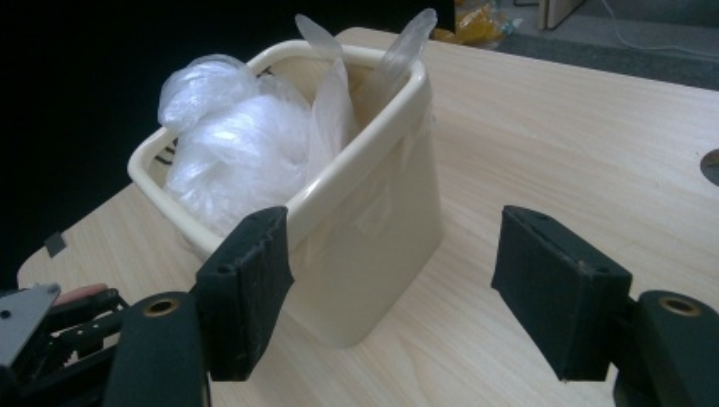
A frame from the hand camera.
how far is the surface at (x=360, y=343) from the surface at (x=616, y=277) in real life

22.7 centimeters

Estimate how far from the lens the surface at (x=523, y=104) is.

38.1 centimeters

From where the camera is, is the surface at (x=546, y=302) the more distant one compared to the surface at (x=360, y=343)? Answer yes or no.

No

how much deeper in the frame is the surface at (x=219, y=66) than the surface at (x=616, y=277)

17.6 centimeters

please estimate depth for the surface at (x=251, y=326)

7.2 centimeters

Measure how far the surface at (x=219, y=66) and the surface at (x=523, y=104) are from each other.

29.7 centimeters

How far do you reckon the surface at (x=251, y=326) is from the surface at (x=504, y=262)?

6.4 centimeters

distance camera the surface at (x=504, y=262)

9.5 centimeters

